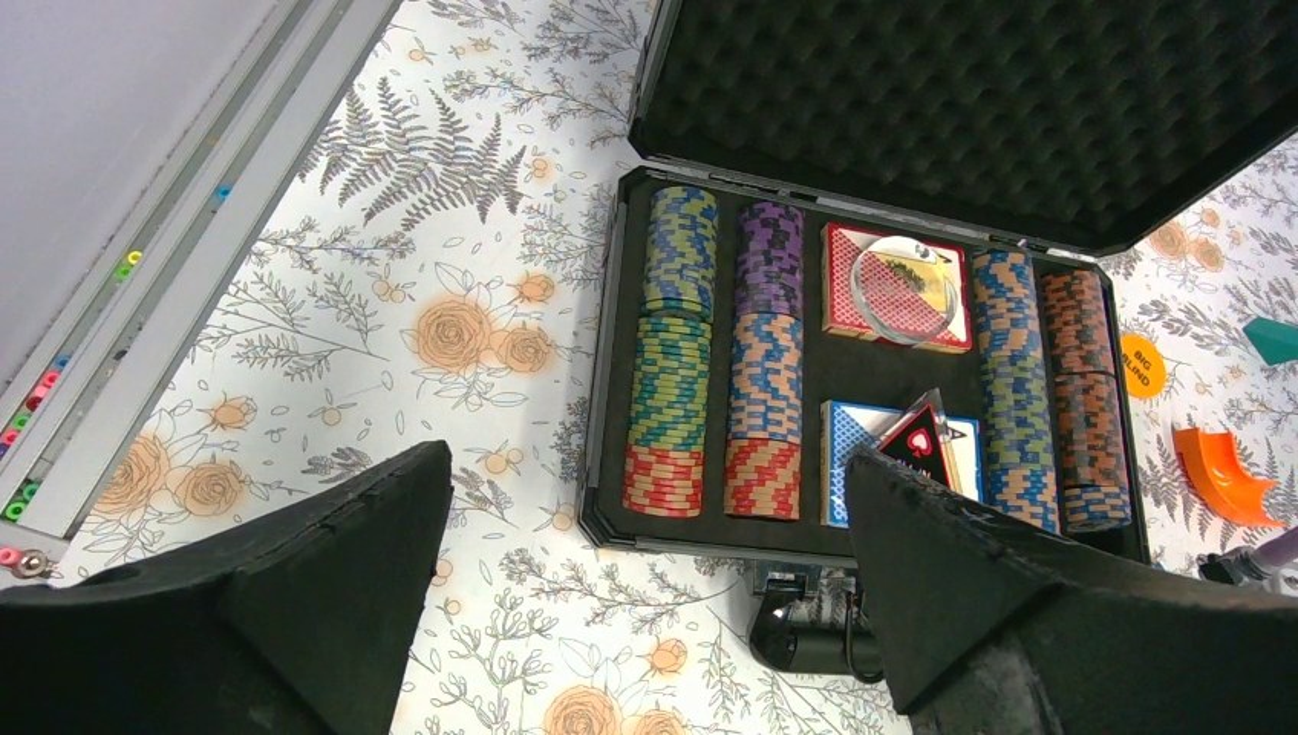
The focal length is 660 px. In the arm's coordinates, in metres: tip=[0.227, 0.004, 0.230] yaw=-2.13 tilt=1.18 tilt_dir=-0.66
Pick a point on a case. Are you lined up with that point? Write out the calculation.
Case: at (971, 126)
Where the gripper would land, going straight down: (552, 525)
Offset right in the picture: about 0.214 m
Offset up in the picture: about 0.214 m
Picture right, in the arm's axes = (cos(yaw), sin(yaw)) = (cos(-2.13), sin(-2.13)) = (-0.531, -0.848)
Picture up, in the arm's axes = (-sin(yaw), cos(yaw)) = (0.848, -0.531)
Move = offset right * picture right + offset up * picture up = 0.214 * (-0.531, -0.848) + 0.214 * (0.848, -0.531) = (0.068, -0.295) m
New position = tip + move = (0.227, 0.004) + (0.068, -0.295) = (0.295, -0.291) m
Distance to move = sqrt(0.068^2 + (-0.295)^2) = 0.303 m
Lined up (within 0.02 m)? 0.303 >= 0.02, so no
